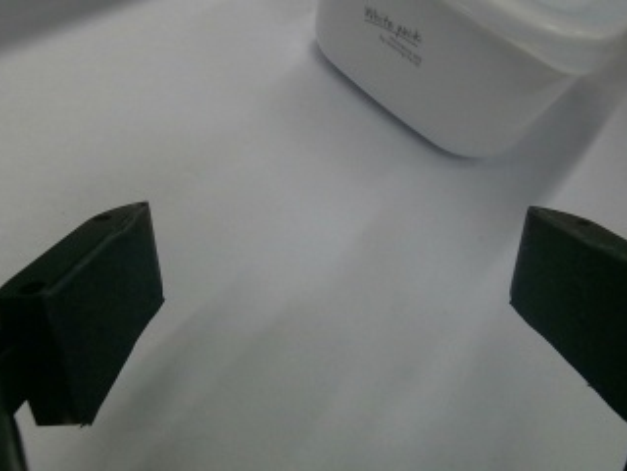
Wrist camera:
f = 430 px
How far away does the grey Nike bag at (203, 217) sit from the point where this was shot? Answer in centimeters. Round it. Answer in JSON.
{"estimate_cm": null}
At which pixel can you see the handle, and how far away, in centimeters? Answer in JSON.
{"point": null, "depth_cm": null}
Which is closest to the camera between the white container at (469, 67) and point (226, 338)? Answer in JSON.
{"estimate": "point (226, 338)"}
